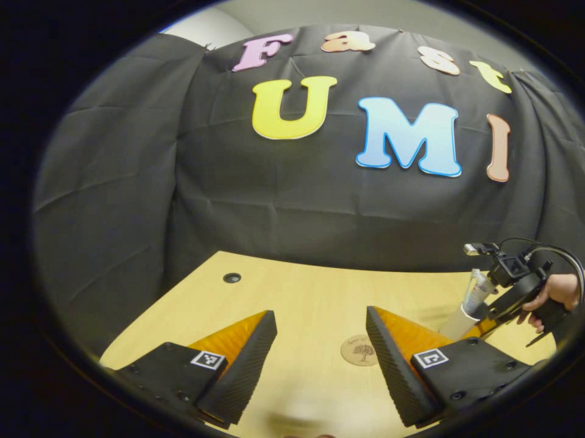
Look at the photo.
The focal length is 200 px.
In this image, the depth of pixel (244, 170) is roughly 78.2 cm.
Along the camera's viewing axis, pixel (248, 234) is 84.0 cm out.
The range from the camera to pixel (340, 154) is 65.4 cm.
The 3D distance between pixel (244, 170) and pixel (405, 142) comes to 64.6 cm.
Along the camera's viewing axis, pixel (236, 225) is 85.0 cm out.
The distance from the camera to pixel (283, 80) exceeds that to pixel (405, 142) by 8.6 cm.
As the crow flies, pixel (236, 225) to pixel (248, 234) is 7.4 cm.
